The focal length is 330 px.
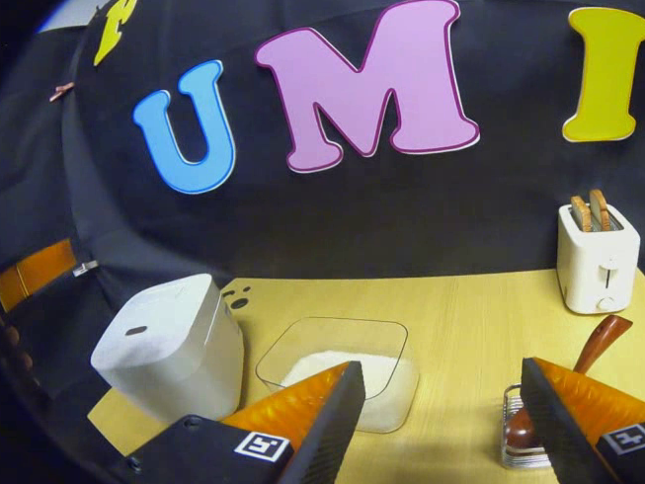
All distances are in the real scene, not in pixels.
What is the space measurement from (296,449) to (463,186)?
1.821 ft

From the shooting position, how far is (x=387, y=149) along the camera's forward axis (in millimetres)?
528

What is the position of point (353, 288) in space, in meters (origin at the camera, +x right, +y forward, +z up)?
(0.074, 0.780, -0.133)

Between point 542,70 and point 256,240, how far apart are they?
744mm

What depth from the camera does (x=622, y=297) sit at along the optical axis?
0.33m

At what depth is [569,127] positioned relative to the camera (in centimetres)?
37.5

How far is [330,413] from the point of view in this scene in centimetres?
10.5

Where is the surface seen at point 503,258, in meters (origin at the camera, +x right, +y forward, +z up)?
(0.383, 0.592, -0.043)

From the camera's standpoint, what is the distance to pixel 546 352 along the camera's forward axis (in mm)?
369

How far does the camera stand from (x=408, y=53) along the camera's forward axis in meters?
0.40

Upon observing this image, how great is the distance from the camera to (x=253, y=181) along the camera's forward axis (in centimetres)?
66.3

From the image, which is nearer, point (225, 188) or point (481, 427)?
point (481, 427)

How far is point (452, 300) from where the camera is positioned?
59.8 centimetres

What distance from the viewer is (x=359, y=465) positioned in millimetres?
313

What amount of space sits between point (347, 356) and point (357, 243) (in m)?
0.29

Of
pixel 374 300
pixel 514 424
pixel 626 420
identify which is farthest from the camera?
pixel 374 300

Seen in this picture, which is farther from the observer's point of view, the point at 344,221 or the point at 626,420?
the point at 344,221

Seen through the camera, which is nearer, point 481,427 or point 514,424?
point 514,424

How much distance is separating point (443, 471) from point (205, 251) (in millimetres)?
806

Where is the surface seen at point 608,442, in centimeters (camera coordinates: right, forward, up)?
(7.0, 4.2, -6.7)

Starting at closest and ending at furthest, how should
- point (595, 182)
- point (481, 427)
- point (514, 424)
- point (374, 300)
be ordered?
point (514, 424) → point (481, 427) → point (595, 182) → point (374, 300)

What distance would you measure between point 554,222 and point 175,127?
2.814 ft

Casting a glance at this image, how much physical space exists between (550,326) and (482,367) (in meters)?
0.15
